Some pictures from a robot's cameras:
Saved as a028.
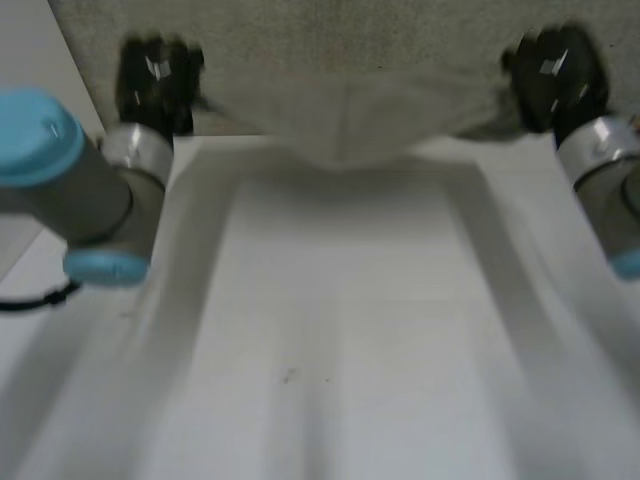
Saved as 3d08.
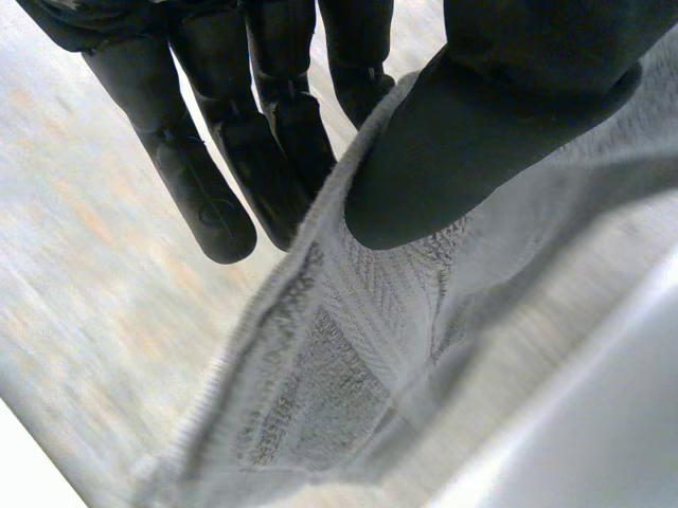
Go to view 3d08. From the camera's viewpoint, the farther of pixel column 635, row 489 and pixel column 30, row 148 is pixel column 30, row 148.
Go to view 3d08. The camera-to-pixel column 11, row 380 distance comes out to 60.9 cm.
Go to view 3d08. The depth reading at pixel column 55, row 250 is 63.6 cm.
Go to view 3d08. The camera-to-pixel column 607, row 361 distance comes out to 55.7 cm.
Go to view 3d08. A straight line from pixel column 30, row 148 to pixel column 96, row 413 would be 43.2 cm long.
